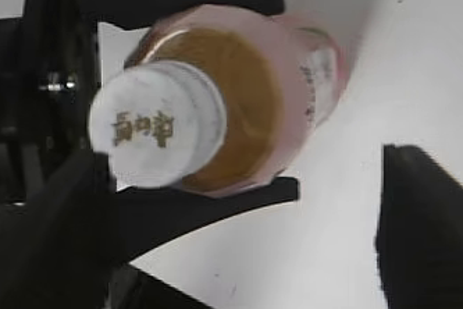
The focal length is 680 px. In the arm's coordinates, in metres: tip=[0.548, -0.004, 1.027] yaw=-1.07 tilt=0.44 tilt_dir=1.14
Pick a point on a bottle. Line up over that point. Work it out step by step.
Bottle: at (225, 88)
Going straight down, the gripper lands at: (364, 68)
Gap right in the picture ~ -0.023 m
Gap up in the picture ~ 0.010 m (measured parallel to the ground, though from here the point appears below the landing spot)
Picture right, in the arm's axes = (cos(yaw), sin(yaw)) = (cos(-1.07), sin(-1.07)) = (0.480, -0.877)
Picture up, in the arm's axes = (-sin(yaw), cos(yaw)) = (0.877, 0.480)
Move = gap right * picture right + gap up * picture up = -0.023 * (0.480, -0.877) + 0.010 * (0.877, 0.480) = (-0.002, 0.025) m
Target = tip + move = (0.548, -0.004) + (-0.002, 0.025) = (0.546, 0.021) m
Distance to move = sqrt((-0.002)**2 + 0.025**2) = 0.025 m
Already lined up (within 0.02 m)? 0.025 >= 0.02, so no
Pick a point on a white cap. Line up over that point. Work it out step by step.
White cap: at (157, 117)
Going straight down, the gripper lands at: (364, 68)
Gap right in the picture ~ -0.030 m
Gap up in the picture ~ 0.008 m (measured parallel to the ground, though from here the point appears below the landing spot)
Picture right, in the arm's axes = (cos(yaw), sin(yaw)) = (cos(-1.07), sin(-1.07)) = (0.480, -0.877)
Picture up, in the arm's axes = (-sin(yaw), cos(yaw)) = (0.877, 0.480)
Move = gap right * picture right + gap up * picture up = -0.030 * (0.480, -0.877) + 0.008 * (0.877, 0.480) = (-0.007, 0.030) m
Target = tip + move = (0.548, -0.004) + (-0.007, 0.030) = (0.541, 0.026) m
Distance to move = sqrt((-0.007)**2 + 0.030**2) = 0.031 m
Already lined up (within 0.02 m)? 0.031 >= 0.02, so no
